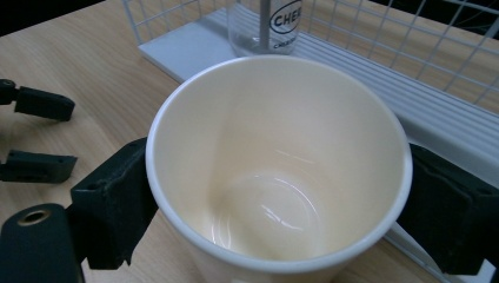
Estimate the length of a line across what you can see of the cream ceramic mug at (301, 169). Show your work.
Actual size ≈ 7.5 cm
Edges: (147, 169), (411, 169)
Apparent size = 411 - 147 = 264 px
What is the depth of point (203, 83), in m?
0.100
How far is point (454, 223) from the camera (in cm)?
6.5
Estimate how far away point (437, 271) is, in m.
0.149
